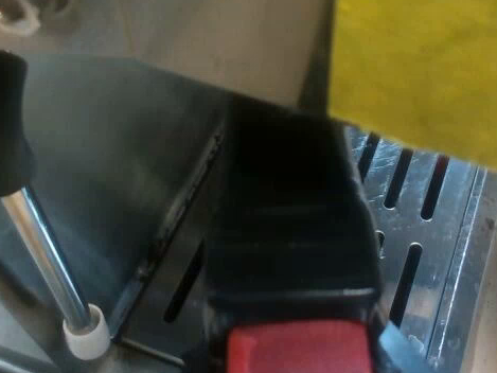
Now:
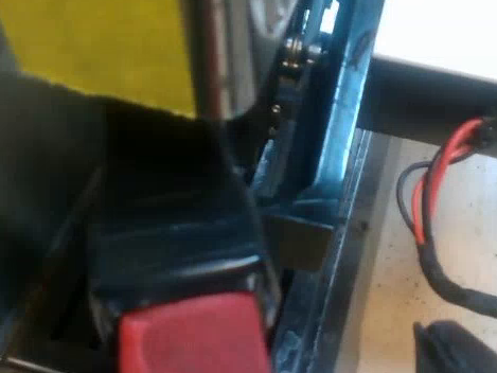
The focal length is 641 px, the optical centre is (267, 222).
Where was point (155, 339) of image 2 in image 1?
moved
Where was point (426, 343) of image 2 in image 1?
on the gripper
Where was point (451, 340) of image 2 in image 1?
on the gripper
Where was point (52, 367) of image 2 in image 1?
[165, 350]
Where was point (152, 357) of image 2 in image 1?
moved
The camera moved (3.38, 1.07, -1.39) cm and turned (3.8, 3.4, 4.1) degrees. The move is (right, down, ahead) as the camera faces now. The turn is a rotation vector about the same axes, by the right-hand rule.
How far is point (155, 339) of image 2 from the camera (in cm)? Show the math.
Same point in image 1: it moved, so can't triangulate
Depth by eye: about 9.0 cm
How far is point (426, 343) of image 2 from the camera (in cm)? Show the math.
Same point in image 1: it moves with the camera, so can't triangulate
Depth by eye: about 10.9 cm
